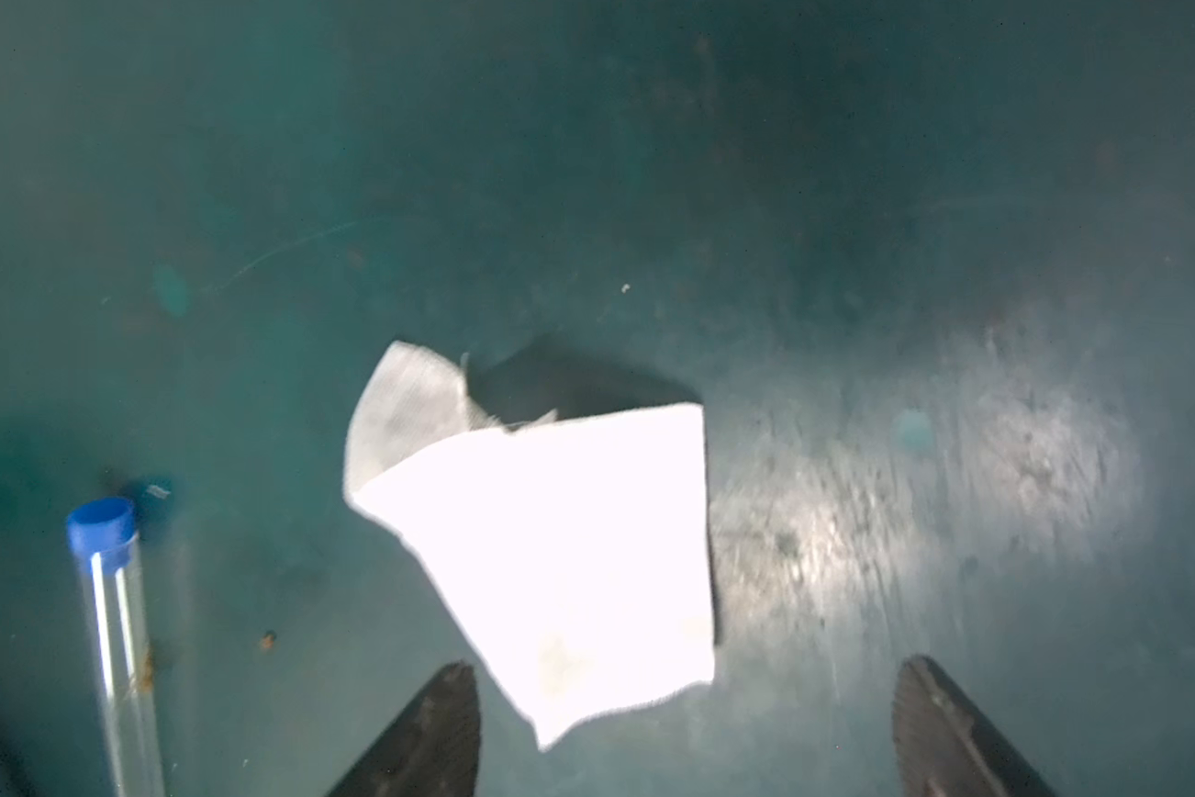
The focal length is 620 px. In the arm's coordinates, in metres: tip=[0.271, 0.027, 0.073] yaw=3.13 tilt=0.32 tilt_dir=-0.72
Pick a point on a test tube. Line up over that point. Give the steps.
Test tube: pixel (101, 524)
Where the gripper would land: (741, 494)
Error right in the picture: about -0.208 m
Error up in the picture: about -0.030 m
Picture right, in the arm's axes = (cos(yaw), sin(yaw)) = (cos(3.13), sin(3.13)) = (-1.000, 0.012)
Picture up, in the arm's axes = (-sin(yaw), cos(yaw)) = (-0.012, -1.000)
Move = error right * picture right + error up * picture up = -0.208 * (-1.000, 0.012) + (-0.030) * (-0.012, -1.000) = (0.208, 0.028) m
Goal = tip + move = (0.271, 0.027) + (0.208, 0.028) = (0.479, 0.055) m
Length of the move = sqrt(0.208^2 + 0.028^2) = 0.210 m
Lined up to begin with (within 0.02 m)? 0.210 >= 0.02, so no
